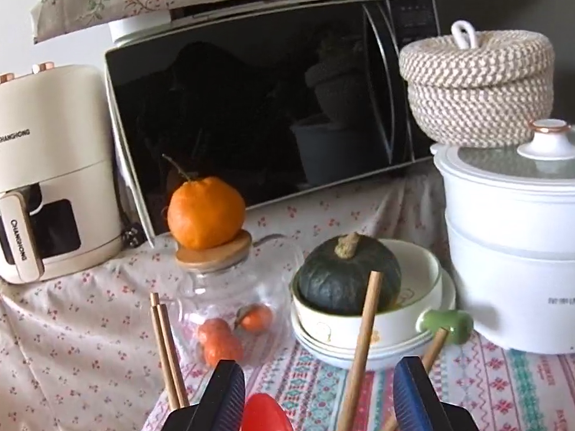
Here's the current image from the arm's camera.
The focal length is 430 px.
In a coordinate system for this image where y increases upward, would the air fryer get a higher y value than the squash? yes
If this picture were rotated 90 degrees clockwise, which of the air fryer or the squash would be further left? the squash
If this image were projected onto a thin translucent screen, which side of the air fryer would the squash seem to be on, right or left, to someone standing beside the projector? right
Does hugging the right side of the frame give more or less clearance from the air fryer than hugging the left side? more
